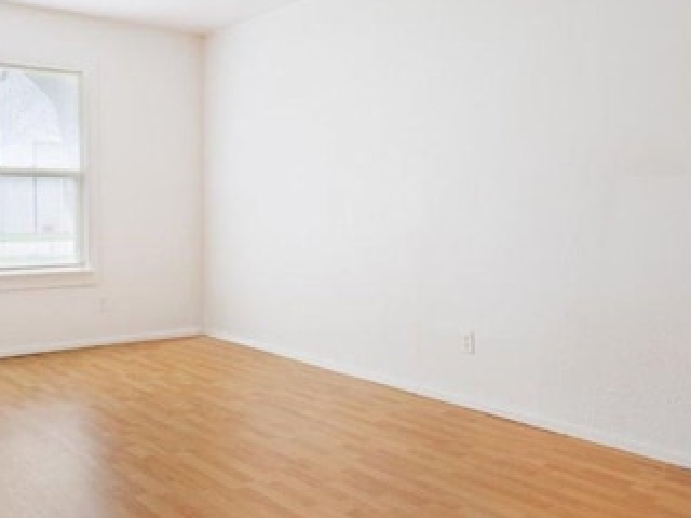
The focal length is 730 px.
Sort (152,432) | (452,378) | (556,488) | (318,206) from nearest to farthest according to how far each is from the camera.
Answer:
(556,488)
(152,432)
(452,378)
(318,206)

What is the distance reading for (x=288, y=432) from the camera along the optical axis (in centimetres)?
374

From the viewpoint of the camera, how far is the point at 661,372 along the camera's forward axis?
3.45 meters

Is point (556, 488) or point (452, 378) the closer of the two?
point (556, 488)

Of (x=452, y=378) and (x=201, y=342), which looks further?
(x=201, y=342)

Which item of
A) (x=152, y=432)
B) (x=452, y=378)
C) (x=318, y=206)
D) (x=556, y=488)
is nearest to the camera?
(x=556, y=488)

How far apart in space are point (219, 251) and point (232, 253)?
0.21 meters

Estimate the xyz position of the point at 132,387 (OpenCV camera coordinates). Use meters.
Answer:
(-1.34, 0.80, 4.59)

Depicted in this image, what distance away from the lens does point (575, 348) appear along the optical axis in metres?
3.78

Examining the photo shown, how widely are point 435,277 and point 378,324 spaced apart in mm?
603

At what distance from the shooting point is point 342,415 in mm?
4067

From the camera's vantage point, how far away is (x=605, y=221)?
3.61 metres

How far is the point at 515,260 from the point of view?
4.02 meters

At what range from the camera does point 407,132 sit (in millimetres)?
4562

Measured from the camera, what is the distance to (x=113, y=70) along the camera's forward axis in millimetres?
5840

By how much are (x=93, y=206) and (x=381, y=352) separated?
2.70m

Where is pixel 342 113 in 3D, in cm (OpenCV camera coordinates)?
(-3, -103, 503)

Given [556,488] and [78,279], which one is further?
[78,279]

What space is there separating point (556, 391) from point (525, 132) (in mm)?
1352

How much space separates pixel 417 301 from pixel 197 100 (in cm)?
304

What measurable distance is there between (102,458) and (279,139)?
3000mm

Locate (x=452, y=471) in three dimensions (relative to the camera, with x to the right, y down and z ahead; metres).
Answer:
(0.45, 0.90, 3.25)

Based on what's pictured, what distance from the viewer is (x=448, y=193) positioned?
4.33 metres
